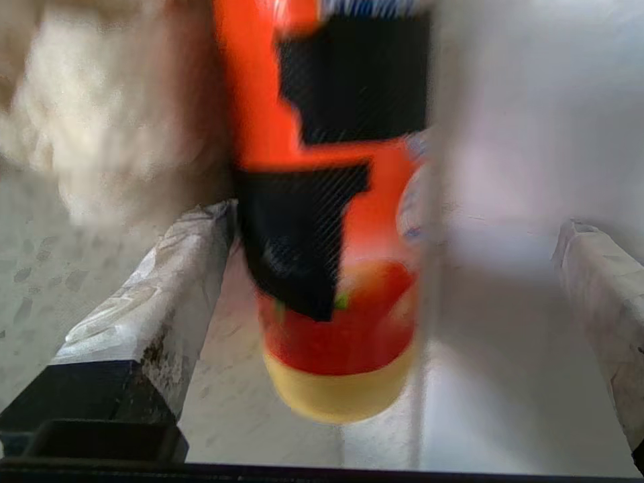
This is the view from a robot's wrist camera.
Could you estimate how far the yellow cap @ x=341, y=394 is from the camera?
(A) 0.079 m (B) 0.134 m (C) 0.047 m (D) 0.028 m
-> (B) 0.134 m
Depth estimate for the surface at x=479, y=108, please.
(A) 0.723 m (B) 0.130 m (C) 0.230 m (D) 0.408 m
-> (B) 0.130 m
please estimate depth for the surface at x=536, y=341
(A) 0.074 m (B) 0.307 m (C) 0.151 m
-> (C) 0.151 m
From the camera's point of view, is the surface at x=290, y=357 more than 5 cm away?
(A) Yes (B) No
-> (A) Yes
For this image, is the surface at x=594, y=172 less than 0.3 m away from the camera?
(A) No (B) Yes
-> (B) Yes
